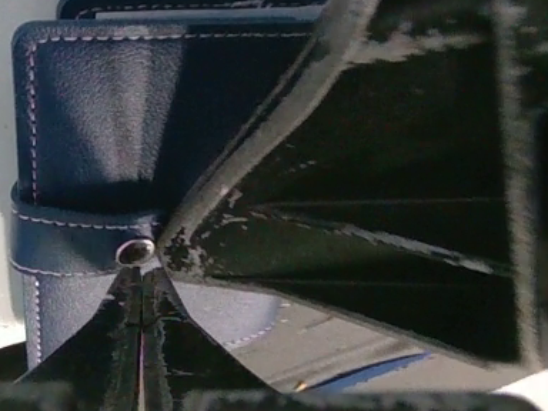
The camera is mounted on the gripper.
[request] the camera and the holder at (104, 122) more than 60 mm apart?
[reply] Yep
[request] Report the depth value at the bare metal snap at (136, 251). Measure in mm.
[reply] Around 140 mm.
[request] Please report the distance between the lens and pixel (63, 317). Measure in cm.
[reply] I'd say 14.8 cm.
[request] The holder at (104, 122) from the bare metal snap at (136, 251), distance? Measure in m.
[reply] Around 0.034 m.
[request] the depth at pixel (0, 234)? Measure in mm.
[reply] Roughly 143 mm.
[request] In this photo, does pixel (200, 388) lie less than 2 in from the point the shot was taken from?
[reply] Nope
